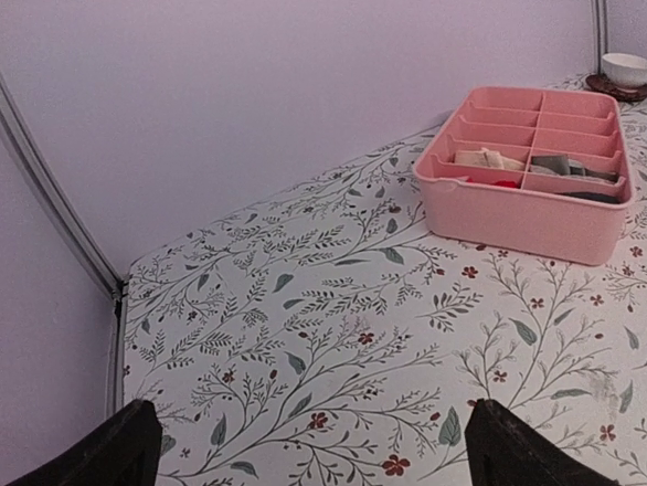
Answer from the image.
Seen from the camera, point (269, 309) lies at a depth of 40.4 cm.
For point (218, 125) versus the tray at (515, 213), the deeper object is point (218, 125).
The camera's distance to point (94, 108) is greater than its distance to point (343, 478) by 19.0 cm.
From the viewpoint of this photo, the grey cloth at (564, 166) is 36.3 cm away.
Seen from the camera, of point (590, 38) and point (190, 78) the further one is point (590, 38).
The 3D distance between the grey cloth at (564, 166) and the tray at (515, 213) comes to 10.9 cm.
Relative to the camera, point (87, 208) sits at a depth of 49.7 cm.
